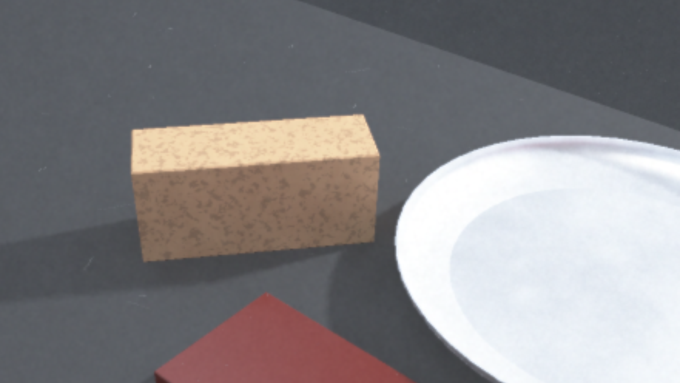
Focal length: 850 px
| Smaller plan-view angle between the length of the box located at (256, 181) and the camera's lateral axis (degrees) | 10 degrees |
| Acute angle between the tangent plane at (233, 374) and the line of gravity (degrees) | 90 degrees |
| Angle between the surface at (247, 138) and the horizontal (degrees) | 0 degrees |
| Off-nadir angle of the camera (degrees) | 56 degrees |
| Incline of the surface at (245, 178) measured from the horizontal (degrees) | 90 degrees |
